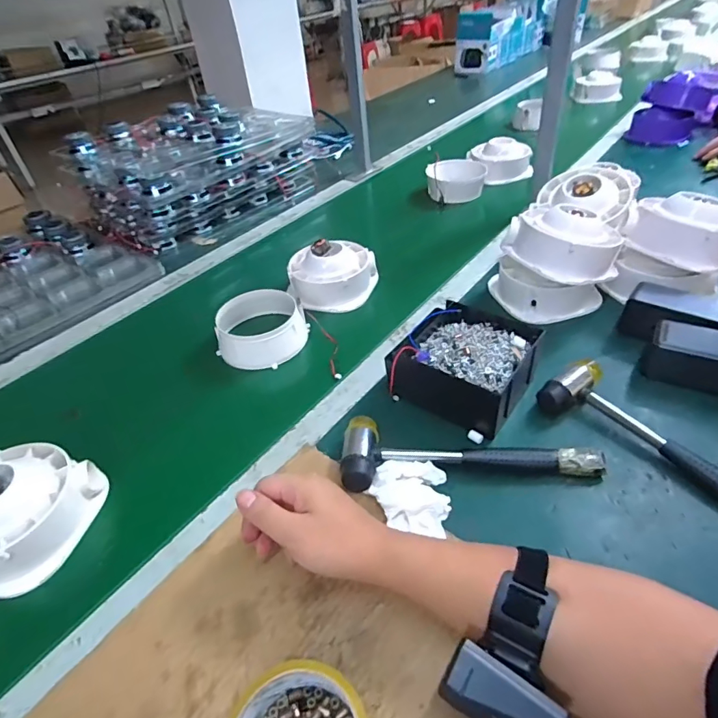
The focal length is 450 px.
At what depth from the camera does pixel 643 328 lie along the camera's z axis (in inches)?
21.86

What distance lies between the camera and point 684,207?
1.901ft

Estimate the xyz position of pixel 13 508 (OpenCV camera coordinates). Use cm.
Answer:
(-31.9, 13.9, 41.6)

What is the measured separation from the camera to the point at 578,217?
583 mm

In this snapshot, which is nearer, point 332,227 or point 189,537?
point 189,537

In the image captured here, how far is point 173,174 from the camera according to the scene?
2.828ft

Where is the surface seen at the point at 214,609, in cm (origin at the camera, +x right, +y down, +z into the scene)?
(-12.0, 20.8, 37.3)

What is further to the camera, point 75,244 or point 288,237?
point 288,237

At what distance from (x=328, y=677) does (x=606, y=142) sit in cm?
132.3

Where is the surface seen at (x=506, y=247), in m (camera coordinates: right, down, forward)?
(0.207, -0.156, 0.630)

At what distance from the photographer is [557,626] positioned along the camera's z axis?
28.7cm

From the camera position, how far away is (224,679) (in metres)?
0.335

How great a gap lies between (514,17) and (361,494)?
2.104m

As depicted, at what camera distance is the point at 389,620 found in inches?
13.92

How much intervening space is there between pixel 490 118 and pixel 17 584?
208.6cm

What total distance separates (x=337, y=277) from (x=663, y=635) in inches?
21.72

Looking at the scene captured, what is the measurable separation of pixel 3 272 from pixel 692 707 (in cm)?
109.2

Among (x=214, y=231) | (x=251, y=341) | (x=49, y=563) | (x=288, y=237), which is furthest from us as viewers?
(x=288, y=237)

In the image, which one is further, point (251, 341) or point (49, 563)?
point (251, 341)

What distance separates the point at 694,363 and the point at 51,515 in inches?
27.13

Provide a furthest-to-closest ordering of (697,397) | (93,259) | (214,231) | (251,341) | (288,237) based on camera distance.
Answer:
(288,237), (214,231), (93,259), (251,341), (697,397)

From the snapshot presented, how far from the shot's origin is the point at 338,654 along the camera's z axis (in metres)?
0.343

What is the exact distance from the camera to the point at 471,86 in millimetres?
1840
